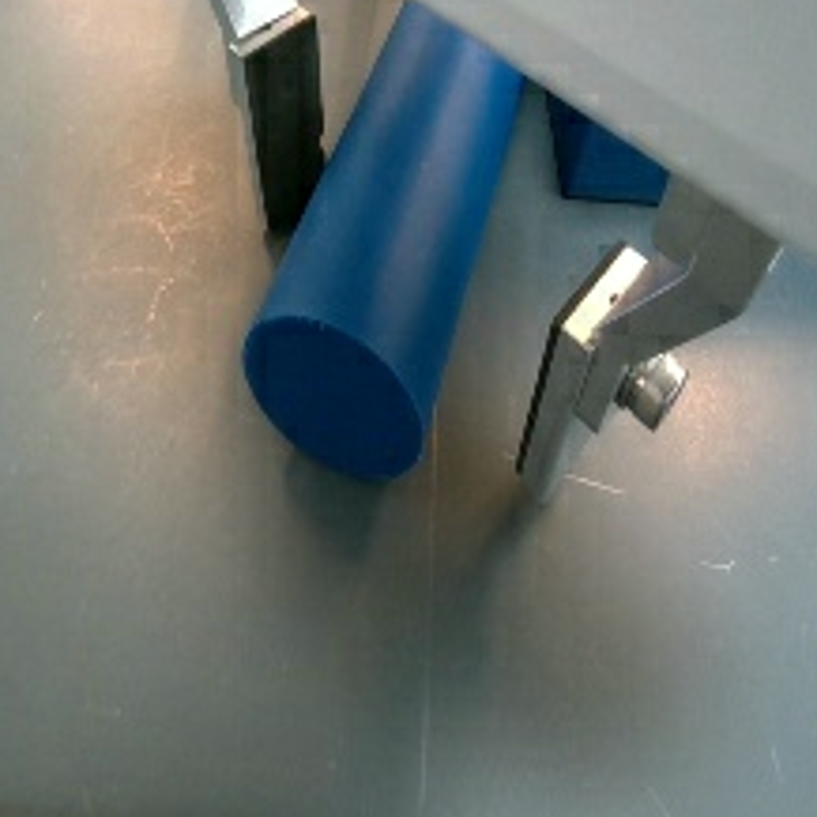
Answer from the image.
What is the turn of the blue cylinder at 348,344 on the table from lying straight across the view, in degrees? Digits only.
71
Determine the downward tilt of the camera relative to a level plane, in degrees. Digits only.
55
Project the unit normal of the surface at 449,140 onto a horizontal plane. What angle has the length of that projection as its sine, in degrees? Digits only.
24
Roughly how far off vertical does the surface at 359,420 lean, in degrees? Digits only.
3
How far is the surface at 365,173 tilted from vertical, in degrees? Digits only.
78
